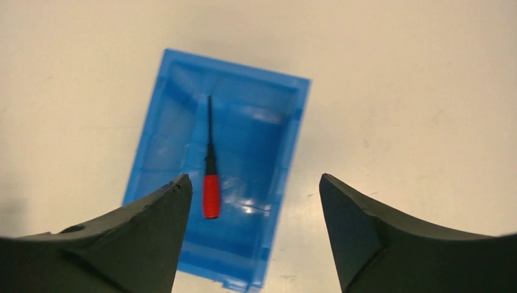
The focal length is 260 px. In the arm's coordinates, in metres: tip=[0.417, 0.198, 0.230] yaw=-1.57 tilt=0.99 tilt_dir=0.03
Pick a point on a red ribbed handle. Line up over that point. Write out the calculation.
Red ribbed handle: pixel (210, 184)
Spot straight below the gripper: (265, 179)
Gap right in the picture ≈ -0.072 m
Gap up in the picture ≈ -0.007 m
Picture right, in the arm's axes = (cos(yaw), sin(yaw)) = (cos(-1.57), sin(-1.57)) = (0.001, -1.000)
Picture up, in the arm's axes = (-sin(yaw), cos(yaw)) = (1.000, 0.001)
Move = gap right × picture right + gap up × picture up = -0.072 × (0.001, -1.000) + (-0.007) × (1.000, 0.001) = (-0.007, 0.072) m
Goal = tip + move = (0.417, 0.198) + (-0.007, 0.072) = (0.410, 0.270) m
Distance to move = √((-0.007)² + 0.072²) = 0.072 m
Already lined up (within 0.02 m)? 0.072 ≥ 0.02, so no
